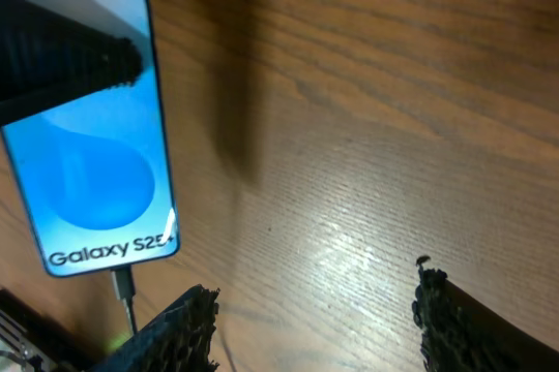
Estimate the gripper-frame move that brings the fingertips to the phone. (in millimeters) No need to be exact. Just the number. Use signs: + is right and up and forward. -114, 15, 97
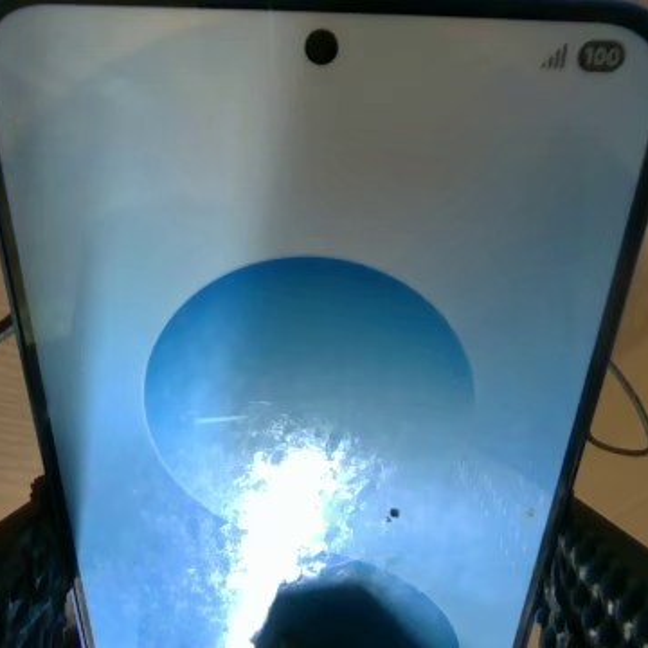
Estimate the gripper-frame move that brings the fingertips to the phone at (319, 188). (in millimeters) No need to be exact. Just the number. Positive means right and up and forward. 2, 56, -2
